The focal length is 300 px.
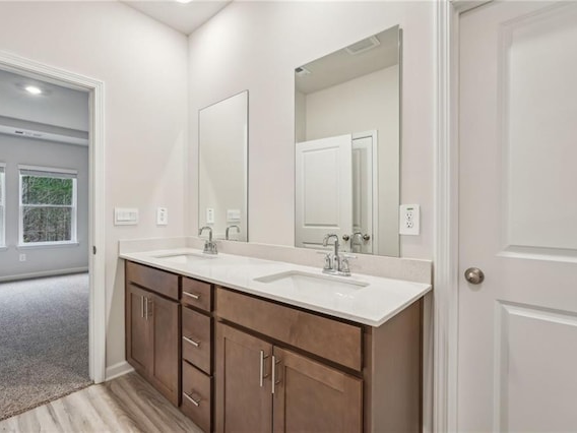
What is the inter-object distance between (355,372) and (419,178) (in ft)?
2.86

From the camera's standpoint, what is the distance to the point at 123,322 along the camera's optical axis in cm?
219

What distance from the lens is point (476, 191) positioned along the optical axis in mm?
1307

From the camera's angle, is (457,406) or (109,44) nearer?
(457,406)

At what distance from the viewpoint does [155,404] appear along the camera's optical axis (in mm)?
1813

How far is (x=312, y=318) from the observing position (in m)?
1.07

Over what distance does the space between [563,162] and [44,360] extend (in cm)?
337

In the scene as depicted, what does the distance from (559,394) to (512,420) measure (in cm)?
21

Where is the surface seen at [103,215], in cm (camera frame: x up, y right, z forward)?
(0, -131, 207)

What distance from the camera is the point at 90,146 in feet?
6.82

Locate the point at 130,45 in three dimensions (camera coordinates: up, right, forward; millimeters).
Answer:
(1296, -1199, 2237)

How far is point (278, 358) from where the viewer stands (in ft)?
3.82

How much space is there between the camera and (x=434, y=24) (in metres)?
1.34

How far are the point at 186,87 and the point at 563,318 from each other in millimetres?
2820

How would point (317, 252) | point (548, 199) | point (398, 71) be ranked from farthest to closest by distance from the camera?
point (317, 252) > point (398, 71) > point (548, 199)

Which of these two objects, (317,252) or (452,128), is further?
(317,252)

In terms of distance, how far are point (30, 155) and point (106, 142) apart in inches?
179

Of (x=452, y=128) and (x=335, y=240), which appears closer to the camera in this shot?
(x=452, y=128)

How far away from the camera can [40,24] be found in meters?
1.80

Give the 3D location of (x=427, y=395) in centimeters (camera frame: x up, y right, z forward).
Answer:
(-79, 61, 136)

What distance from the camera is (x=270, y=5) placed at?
6.50 feet

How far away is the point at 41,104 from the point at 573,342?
18.2 ft

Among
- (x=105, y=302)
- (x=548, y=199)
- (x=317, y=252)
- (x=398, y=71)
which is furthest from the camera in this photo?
(x=105, y=302)
